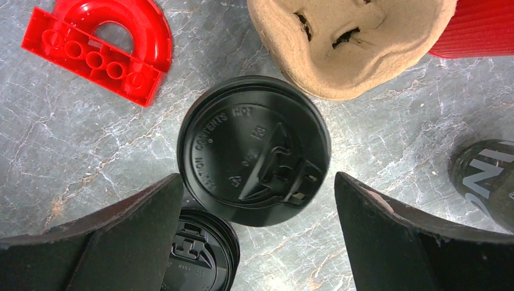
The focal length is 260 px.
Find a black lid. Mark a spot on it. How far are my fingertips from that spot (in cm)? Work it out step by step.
Where the fingertips would meet: at (257, 179), depth ≈ 14.9 cm
Black lid: at (254, 147), depth ≈ 14.0 cm
Ahead = object depth - fingertip depth = 14.0 - 14.9 = -0.9 cm
Right of the fingertips ≈ -0.2 cm
Down from the fingertips ≈ -1.8 cm
Total distance = √(ahead² + right² + down²) = √((-0.9)² + (-0.2)² + (-1.8)²) = 2.0 cm
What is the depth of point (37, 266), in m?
0.052
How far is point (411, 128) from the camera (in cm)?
25.3
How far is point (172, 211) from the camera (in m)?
0.130
